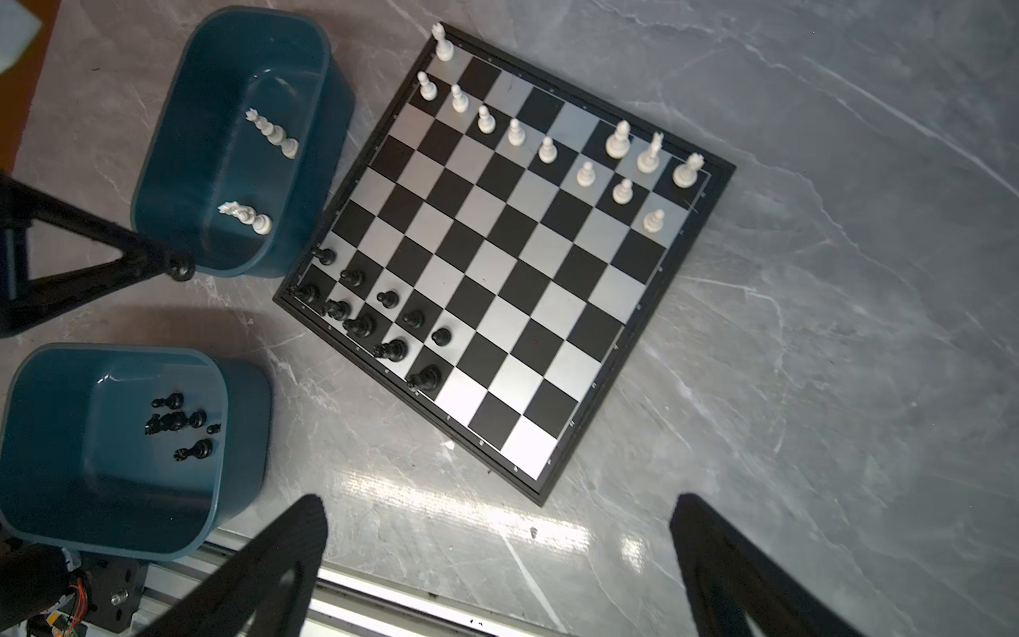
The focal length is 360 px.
**The white pawn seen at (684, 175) doesn't move. Which direction in the frame, up or down, does the glossy black chessman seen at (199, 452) have to travel to reach it?**
up

**Which side is the glossy black chessman on compared to the board seen at (532, 266) in the image, right or left?**
left

**If the gripper fingers can only open to 60 cm, is the board seen at (532, 266) narrow enough to fit between them? Yes or no?**
yes

**In image coordinates, is the glossy black chessman located right or left of the white pawn?**
left

